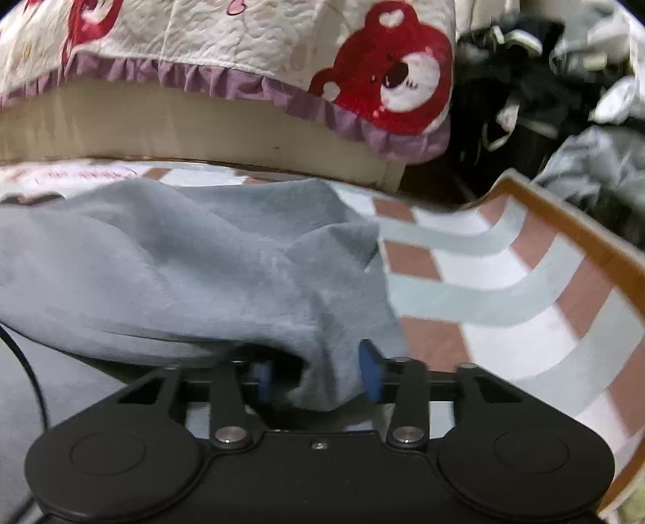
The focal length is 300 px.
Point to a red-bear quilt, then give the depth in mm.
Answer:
(250, 36), 315 mm

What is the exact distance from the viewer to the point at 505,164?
0.390 metres

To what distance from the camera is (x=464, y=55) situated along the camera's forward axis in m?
0.370

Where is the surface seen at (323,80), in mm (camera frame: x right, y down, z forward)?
(11, -292, 382)

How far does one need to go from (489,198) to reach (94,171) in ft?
2.288

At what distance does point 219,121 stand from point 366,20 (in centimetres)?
28.4

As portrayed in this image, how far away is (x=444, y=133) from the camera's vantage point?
1.275 feet

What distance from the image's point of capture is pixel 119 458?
0.039 m

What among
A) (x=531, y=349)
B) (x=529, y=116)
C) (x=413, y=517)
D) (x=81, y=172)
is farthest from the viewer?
(x=81, y=172)

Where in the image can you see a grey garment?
(181,262)

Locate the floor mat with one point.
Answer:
[503,282]

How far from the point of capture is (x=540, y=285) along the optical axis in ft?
0.906

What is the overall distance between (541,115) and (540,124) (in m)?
0.014

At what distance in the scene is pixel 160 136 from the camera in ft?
1.413

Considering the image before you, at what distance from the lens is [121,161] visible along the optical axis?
43.2 cm

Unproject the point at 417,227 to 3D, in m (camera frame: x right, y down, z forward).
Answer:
(0.147, -0.066, 0.410)

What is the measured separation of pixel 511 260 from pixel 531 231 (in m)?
0.051

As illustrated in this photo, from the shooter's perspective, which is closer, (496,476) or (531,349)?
(496,476)

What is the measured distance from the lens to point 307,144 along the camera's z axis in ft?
1.485

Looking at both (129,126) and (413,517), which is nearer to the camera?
(413,517)
